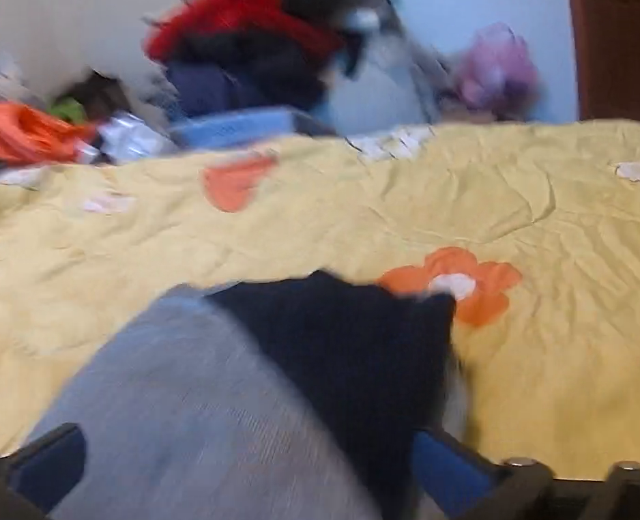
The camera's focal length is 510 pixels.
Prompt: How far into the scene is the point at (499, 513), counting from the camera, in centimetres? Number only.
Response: 7.1

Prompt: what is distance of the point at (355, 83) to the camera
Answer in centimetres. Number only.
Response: 174.0

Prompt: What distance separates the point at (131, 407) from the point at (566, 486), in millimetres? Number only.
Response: 215

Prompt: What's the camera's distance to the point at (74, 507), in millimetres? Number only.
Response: 188

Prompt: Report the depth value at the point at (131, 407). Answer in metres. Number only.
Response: 0.237

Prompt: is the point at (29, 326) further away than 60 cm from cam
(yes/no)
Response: No.

